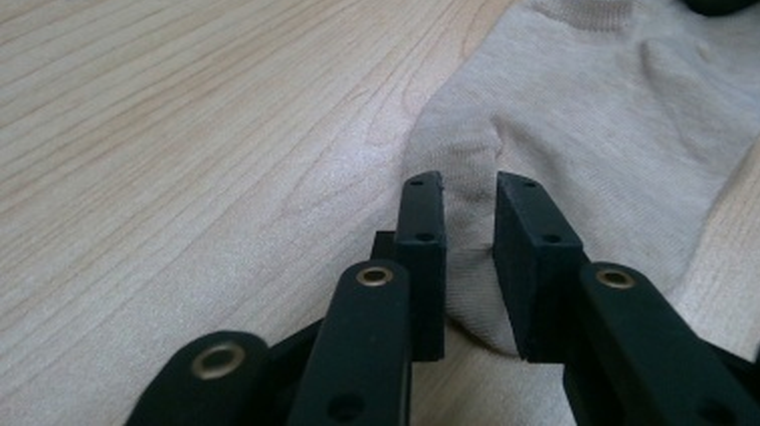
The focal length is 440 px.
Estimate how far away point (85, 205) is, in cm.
11.1
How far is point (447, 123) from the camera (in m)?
0.112
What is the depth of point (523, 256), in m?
0.077
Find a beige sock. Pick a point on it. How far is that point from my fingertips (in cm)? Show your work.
Where the fingertips would meet: pixel (463, 214), depth ≈ 11.4 cm
Beige sock: pixel (606, 99), depth ≈ 12.5 cm
Forward = object depth - fingertip depth = 12.5 - 11.4 = 1.1 cm
Right of the fingertips ≈ 4.2 cm
Down from the fingertips ≈ -3.2 cm
Distance = √(forward² + right² + down²) = √(1.1² + 4.2² + (-3.2)²) = 5.4 cm
